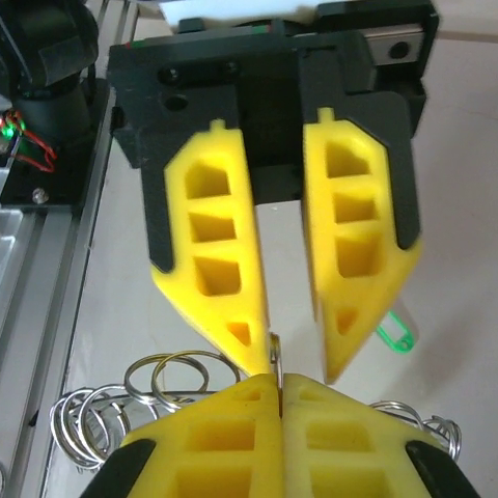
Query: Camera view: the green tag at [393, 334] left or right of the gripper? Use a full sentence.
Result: To center on the green tag at [393, 334], the arm must translate right.
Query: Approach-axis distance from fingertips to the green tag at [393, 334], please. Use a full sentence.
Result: The approach-axis offset between the TCP and the green tag at [393, 334] is 19.4 centimeters.
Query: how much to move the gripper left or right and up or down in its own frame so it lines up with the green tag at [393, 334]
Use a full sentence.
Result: The alignment correction needed for the green tag at [393, 334] in gripper coordinates is 9.2 centimeters right and 13.7 centimeters down.
